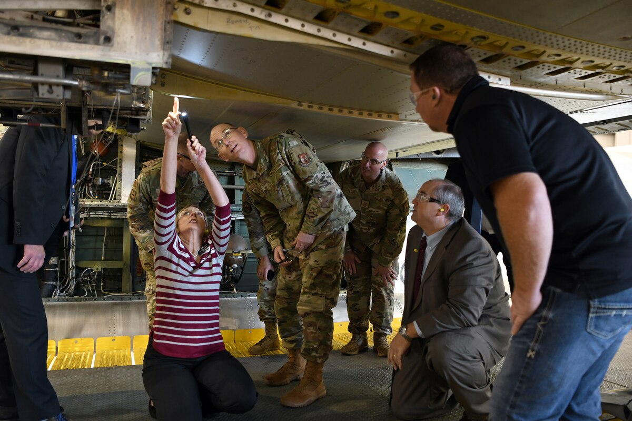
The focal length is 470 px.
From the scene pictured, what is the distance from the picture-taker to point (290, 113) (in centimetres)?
416

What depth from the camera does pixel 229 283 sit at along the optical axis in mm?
7203

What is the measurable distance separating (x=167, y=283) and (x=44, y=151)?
1.08m

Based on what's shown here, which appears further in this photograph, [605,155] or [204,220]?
[204,220]

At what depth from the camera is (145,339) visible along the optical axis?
507cm

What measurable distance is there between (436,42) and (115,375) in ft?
11.1

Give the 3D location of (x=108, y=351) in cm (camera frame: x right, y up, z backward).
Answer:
(-211, -143, -473)

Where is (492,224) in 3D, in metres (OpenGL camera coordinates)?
(0.62, -0.05, -1.63)

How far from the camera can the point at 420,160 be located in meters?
8.02

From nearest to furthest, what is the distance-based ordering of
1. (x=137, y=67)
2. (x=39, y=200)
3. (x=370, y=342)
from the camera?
(x=137, y=67), (x=39, y=200), (x=370, y=342)

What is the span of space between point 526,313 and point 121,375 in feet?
10.8

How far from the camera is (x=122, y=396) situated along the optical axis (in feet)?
10.6

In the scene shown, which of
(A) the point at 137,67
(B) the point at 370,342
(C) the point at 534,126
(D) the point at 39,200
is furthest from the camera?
(B) the point at 370,342

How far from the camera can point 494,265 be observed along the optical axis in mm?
2906

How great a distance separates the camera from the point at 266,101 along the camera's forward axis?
150 inches

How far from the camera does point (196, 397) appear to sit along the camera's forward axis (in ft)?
7.82

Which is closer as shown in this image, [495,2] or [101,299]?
[495,2]

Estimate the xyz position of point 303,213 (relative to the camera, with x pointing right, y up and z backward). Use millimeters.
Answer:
(-94, -24, -3533)

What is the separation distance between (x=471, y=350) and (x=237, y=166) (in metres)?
5.51

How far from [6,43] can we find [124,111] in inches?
34.5

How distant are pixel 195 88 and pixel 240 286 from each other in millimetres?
4826

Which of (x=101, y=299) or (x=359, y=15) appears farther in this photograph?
(x=101, y=299)

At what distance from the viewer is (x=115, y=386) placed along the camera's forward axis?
11.3ft
